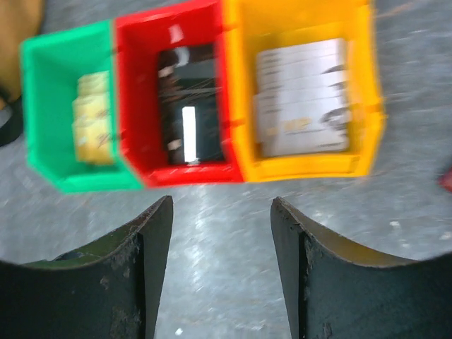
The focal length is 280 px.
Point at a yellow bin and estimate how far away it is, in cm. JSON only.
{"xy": [258, 25], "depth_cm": 29.5}
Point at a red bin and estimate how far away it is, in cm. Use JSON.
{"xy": [145, 33], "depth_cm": 29.4}
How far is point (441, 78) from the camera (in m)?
0.28
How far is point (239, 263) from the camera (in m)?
0.33
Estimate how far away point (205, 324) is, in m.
0.34
